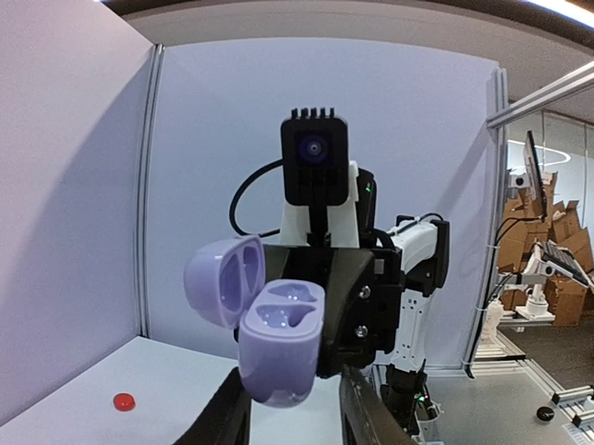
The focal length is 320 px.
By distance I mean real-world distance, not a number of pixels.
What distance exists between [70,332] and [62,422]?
0.773ft

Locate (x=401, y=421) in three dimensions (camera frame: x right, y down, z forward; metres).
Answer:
(0.232, 0.442, 0.563)

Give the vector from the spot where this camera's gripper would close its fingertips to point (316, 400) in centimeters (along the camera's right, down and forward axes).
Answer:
(5.4, 38.3, 57.8)

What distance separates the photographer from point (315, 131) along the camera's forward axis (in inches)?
6.22

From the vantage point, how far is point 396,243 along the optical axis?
37.9cm

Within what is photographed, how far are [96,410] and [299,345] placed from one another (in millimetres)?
725

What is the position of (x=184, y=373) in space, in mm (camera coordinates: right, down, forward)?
(-288, 405, 725)

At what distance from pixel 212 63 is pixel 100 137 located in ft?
1.287

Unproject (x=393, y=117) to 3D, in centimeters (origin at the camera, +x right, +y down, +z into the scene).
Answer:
(26.3, -26.9, 78.8)

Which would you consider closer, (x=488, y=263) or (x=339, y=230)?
(x=339, y=230)

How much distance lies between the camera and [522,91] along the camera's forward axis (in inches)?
79.58

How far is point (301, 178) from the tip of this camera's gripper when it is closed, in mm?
106

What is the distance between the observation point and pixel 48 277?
0.546 metres

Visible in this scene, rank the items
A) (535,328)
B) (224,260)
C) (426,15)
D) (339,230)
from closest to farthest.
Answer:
(224,260)
(339,230)
(535,328)
(426,15)

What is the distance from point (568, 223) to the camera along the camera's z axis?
3.178m

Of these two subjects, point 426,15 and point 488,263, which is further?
point 426,15

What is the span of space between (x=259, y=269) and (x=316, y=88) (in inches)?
31.85

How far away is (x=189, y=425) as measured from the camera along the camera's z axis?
53.3 centimetres

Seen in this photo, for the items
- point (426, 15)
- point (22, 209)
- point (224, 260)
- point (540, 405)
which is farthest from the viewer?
point (426, 15)

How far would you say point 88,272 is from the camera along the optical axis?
0.684 m

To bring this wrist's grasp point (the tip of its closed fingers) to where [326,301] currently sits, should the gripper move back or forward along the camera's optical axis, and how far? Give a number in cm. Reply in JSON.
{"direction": "forward", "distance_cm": 3.6}

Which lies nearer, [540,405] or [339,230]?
[339,230]

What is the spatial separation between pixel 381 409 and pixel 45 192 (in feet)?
2.383

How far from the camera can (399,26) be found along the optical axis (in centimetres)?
209.0

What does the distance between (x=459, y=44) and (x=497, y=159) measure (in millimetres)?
1952

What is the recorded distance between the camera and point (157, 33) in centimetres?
233.4

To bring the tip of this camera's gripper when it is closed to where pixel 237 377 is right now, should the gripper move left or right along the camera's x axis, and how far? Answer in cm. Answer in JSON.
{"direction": "left", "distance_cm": 1.7}
